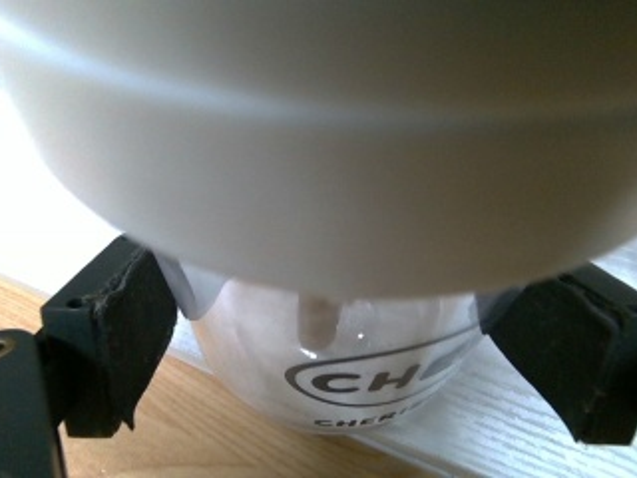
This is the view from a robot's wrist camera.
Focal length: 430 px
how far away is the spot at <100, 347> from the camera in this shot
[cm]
Estimated at 6.5 cm.
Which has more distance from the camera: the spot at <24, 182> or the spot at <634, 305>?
Farther: the spot at <24, 182>
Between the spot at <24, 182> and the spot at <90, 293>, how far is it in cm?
The distance is about 12.6 cm.
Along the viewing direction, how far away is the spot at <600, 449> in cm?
About 10.6 cm.
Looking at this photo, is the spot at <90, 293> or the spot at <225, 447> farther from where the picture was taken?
The spot at <225, 447> is the farther one.
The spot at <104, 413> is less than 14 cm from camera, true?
Yes
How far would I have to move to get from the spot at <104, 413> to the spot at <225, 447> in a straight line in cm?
Roughly 6.3 cm in a straight line.
